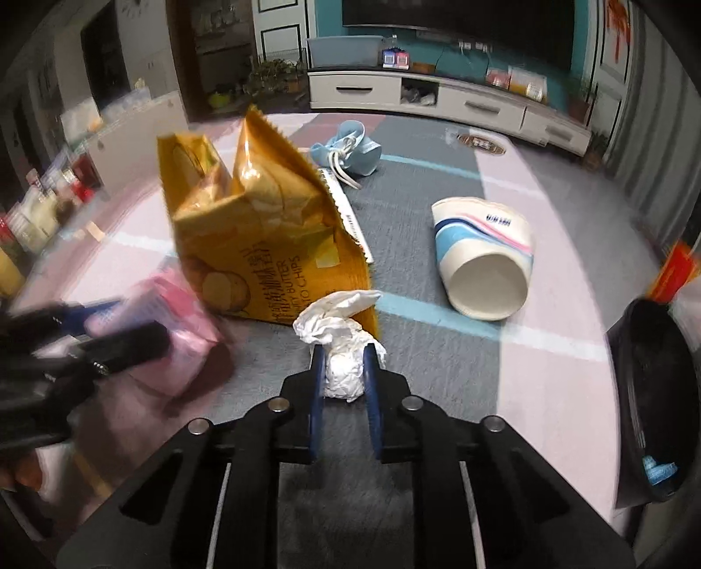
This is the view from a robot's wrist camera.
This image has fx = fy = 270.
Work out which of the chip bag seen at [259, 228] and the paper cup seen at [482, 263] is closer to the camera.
The chip bag.

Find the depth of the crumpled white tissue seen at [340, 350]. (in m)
About 0.124 m.

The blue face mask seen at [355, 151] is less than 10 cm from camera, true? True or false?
False.

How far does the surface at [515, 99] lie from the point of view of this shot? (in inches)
About 45.9 in.

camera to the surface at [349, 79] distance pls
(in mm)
About 1352 mm.

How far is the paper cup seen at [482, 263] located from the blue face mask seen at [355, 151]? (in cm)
About 16.9 cm.

